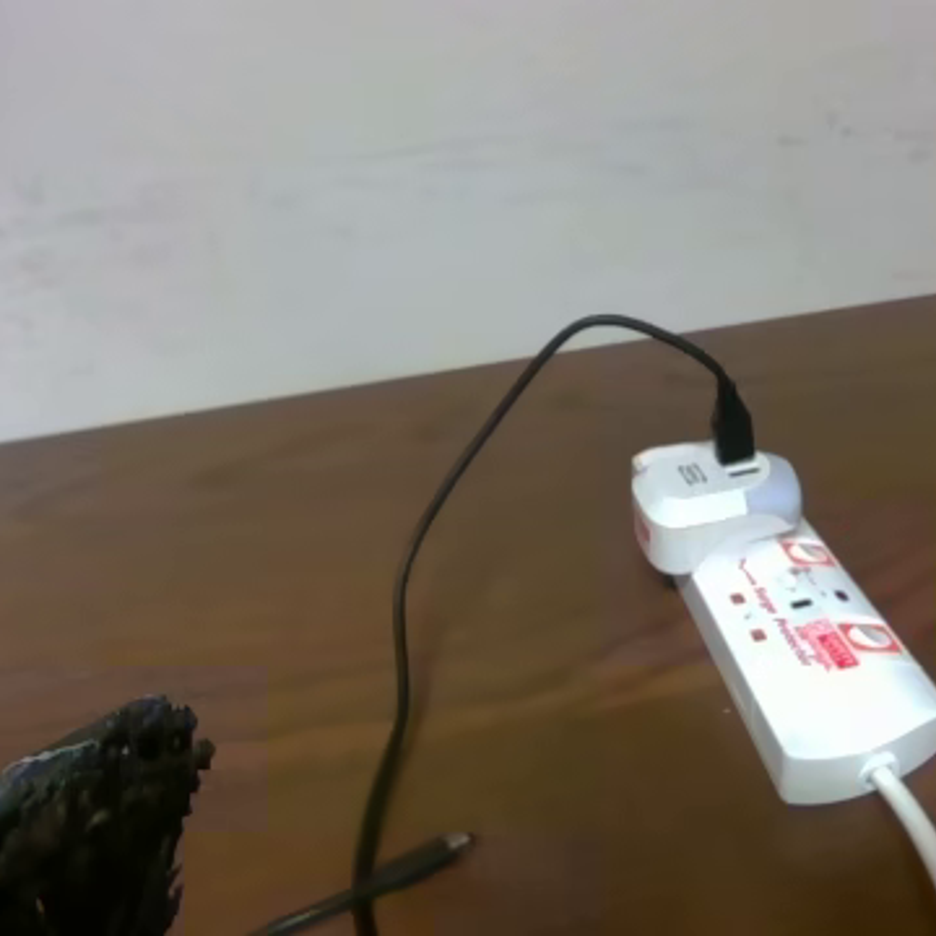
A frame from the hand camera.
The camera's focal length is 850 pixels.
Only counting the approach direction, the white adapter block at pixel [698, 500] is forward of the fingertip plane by 240 millimetres.
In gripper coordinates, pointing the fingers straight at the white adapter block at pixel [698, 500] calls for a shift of 42 millimetres to the right and 88 millimetres down.
